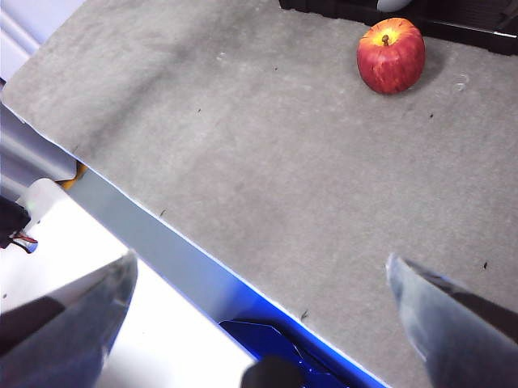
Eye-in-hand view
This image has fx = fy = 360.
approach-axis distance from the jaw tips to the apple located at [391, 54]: 27.8 centimetres
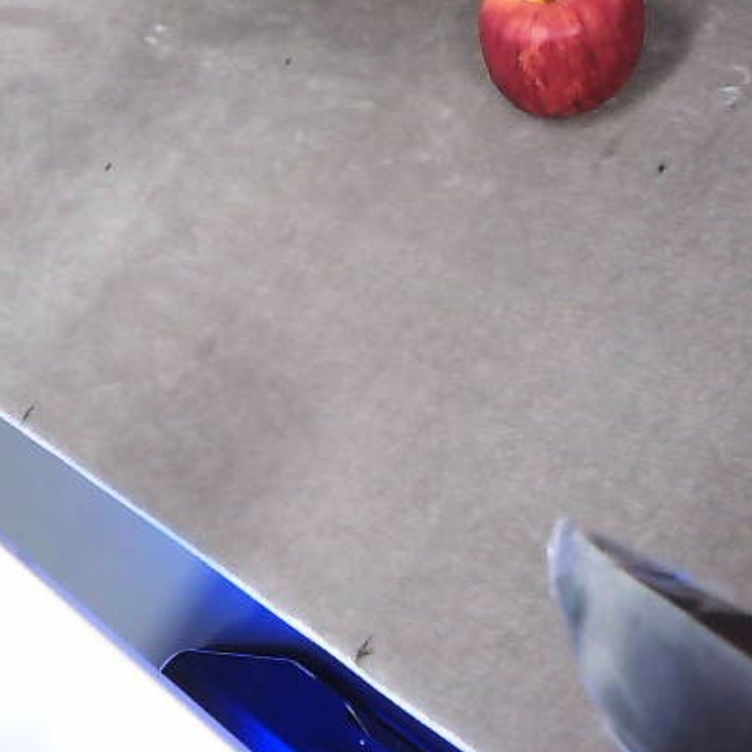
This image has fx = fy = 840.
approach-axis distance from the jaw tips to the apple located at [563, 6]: 26.9 centimetres
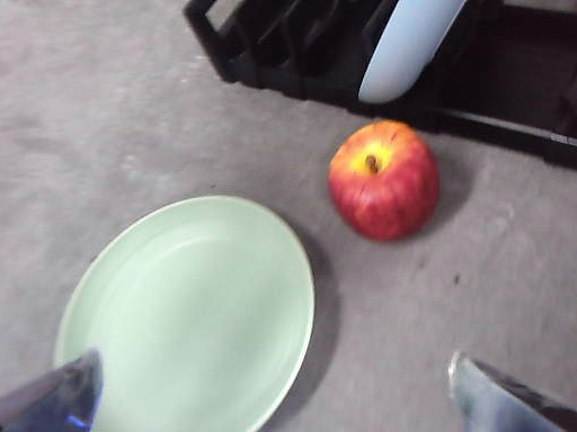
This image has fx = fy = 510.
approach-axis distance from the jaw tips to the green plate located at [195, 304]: 23.8 centimetres
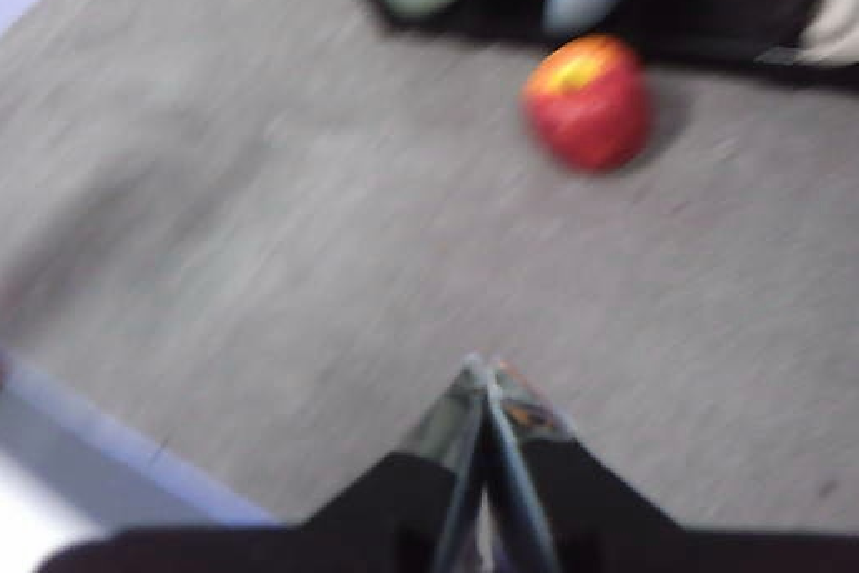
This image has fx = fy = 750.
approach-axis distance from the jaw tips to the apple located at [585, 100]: 28.9 centimetres
